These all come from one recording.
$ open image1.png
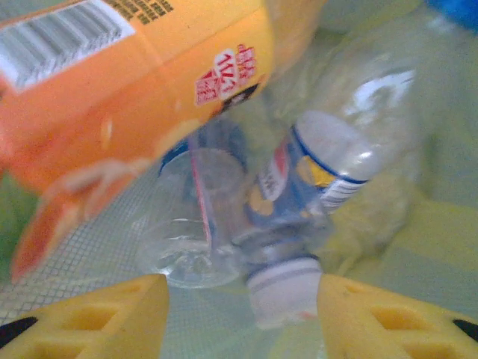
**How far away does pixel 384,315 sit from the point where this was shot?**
The estimated depth of pixel 384,315 from the camera is 0.071 metres.

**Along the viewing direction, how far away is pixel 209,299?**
In this image, the depth of pixel 209,299 is roughly 0.247 metres.

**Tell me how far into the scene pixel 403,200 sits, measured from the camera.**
The range from the camera to pixel 403,200 is 0.251 metres.

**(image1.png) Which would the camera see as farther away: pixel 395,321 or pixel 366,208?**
Ranking pixel 395,321 and pixel 366,208 by depth, the farther comes out as pixel 366,208.

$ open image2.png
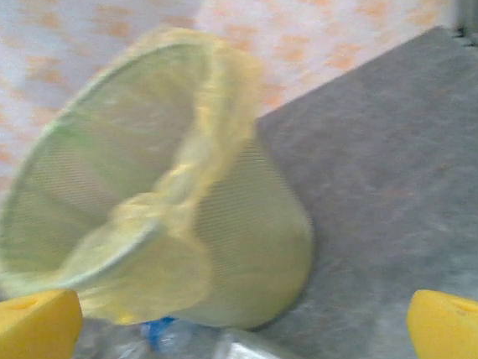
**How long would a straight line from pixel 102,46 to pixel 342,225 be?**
The Euclidean distance from pixel 102,46 to pixel 342,225 measures 0.444 metres.

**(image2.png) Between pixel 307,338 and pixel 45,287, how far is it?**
The estimated distance from pixel 307,338 to pixel 45,287 is 0.293 metres.

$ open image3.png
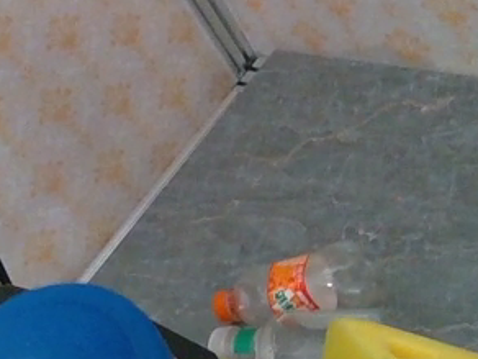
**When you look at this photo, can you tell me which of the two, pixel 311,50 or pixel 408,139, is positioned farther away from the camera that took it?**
Of pixel 311,50 and pixel 408,139, the more distant from the viewpoint is pixel 311,50.

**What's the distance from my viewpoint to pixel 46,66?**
Along the camera's viewing axis, pixel 46,66 is 0.767 metres out.

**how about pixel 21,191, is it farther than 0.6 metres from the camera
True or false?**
True.

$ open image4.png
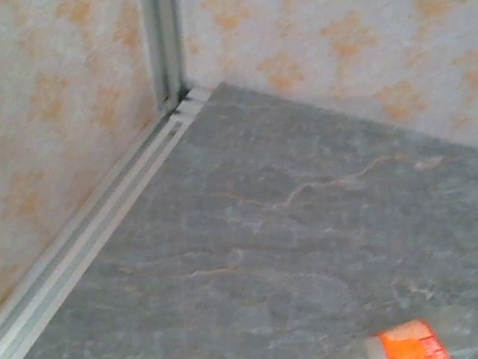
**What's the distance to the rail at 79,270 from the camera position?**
The rail at 79,270 has a depth from the camera of 0.422 metres.

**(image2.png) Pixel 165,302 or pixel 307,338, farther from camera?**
Comparing how far pixel 165,302 and pixel 307,338 are from the camera, the farther is pixel 307,338.

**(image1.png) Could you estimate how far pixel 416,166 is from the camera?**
Looking through the camera, pixel 416,166 is about 0.247 metres away.

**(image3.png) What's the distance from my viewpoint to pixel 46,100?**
The camera's distance to pixel 46,100 comes out to 0.780 metres.

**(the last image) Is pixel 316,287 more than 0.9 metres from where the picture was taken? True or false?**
False.

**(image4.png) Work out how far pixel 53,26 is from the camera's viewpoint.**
From where the picture was taken, pixel 53,26 is about 0.424 metres away.

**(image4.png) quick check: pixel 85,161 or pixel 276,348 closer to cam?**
From the camera's viewpoint, the closer of pixel 85,161 and pixel 276,348 is pixel 276,348.

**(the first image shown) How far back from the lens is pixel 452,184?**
From the lens, pixel 452,184 is about 0.241 metres away.

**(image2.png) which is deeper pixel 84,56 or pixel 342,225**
Comparing how far pixel 84,56 and pixel 342,225 are from the camera, the farther is pixel 84,56.

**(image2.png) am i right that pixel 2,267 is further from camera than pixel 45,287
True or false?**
True.

